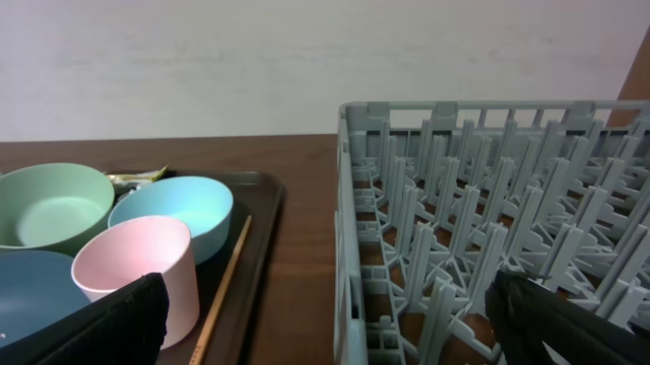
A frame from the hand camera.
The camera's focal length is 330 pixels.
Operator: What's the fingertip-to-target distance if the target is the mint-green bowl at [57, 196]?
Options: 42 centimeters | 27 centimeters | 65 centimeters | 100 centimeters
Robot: 42 centimeters
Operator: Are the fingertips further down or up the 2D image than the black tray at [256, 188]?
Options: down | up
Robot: down
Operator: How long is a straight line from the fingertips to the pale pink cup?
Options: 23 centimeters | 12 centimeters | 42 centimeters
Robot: 23 centimeters
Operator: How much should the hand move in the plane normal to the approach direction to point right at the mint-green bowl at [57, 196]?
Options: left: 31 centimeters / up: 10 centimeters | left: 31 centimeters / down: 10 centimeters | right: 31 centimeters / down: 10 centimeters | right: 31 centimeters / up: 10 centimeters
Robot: left: 31 centimeters / down: 10 centimeters
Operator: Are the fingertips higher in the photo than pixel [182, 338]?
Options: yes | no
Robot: yes
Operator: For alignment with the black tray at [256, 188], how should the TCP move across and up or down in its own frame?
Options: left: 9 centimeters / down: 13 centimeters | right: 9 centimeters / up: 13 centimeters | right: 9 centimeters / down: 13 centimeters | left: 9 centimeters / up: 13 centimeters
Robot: left: 9 centimeters / down: 13 centimeters
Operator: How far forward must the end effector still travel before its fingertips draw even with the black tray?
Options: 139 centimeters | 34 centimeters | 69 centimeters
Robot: 34 centimeters
